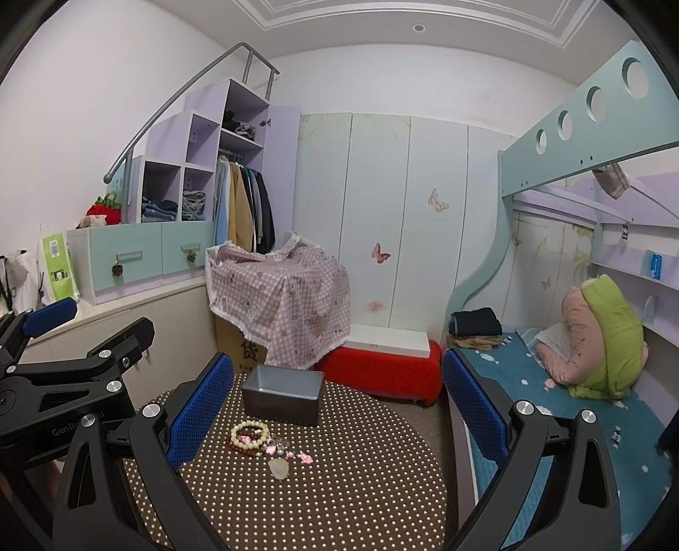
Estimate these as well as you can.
Q1. Find which of the point at (526,328) and the point at (121,222) lies farther from the camera. Tell me briefly.
A1. The point at (526,328), by depth.

Q2. What's the camera depth reading for the point at (368,319), in m? Answer in a sentence.
A2. The point at (368,319) sits about 1.81 metres away.

Q3. Which of the point at (536,349) and the point at (377,79) is the camera farther from? Answer in a sentence.
A3. That's the point at (377,79).

Q4. Please determine how far apart the point at (327,213) and the point at (121,222) are. Measure in m. Tell me briefly.
A4. approx 1.27 metres

